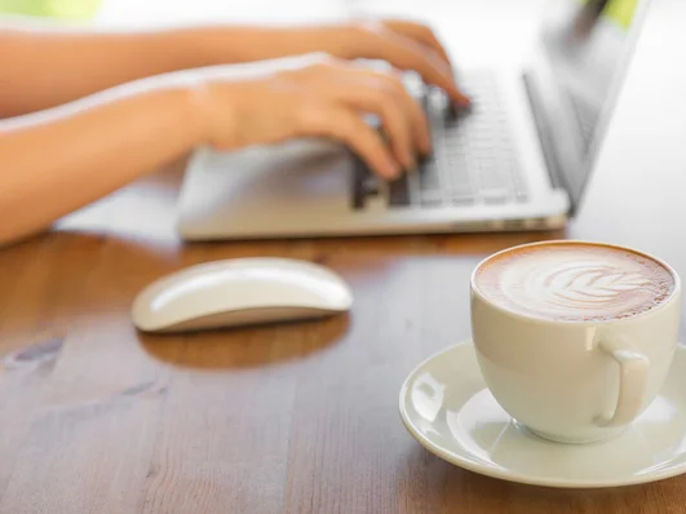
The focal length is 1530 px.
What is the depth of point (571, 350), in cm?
63.8
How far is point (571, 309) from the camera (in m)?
0.652
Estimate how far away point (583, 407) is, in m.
0.649
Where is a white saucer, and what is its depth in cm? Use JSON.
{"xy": [539, 461], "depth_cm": 66.4}
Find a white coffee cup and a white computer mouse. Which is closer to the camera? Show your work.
White coffee cup: at (574, 360), depth ~ 63.9 cm
White computer mouse: at (240, 295), depth ~ 81.7 cm
Depths: 63.9 < 81.7
Closer to the camera: white coffee cup
